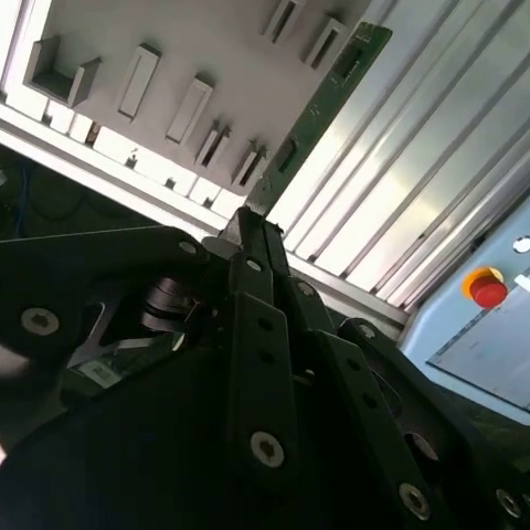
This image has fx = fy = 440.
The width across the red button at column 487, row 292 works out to 3 cm.
